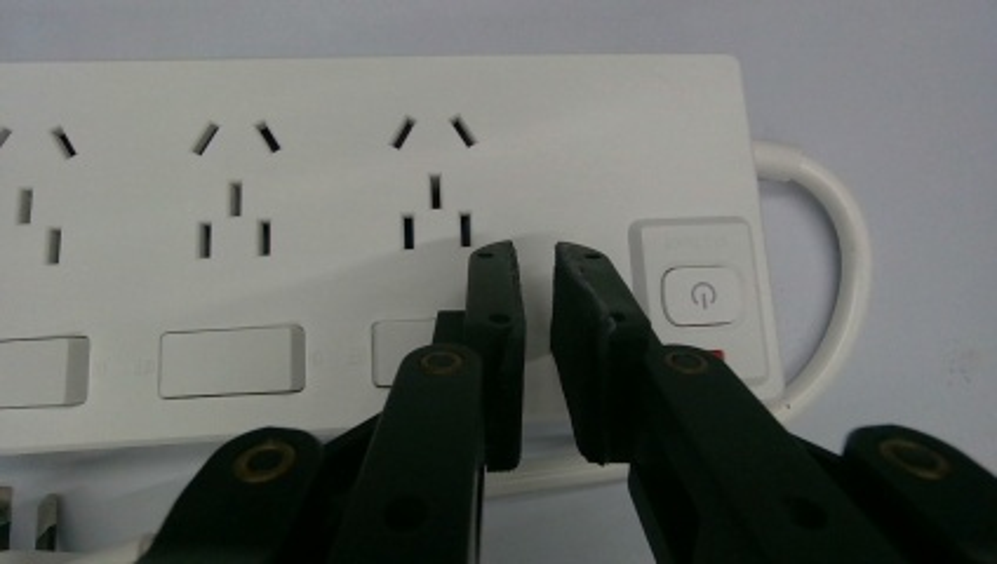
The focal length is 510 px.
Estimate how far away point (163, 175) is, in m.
0.111
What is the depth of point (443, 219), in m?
0.113
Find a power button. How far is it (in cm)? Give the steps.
Location: (704, 292)
Endpoints: (661, 296), (741, 296)
Span in pixels = 741 - 661 = 80 px
True span ~ 1.8 cm
Depth = focal length * true span / span in pixels = 510 * 1.8 / 80 = 11.5 cm
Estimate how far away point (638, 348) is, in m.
0.074
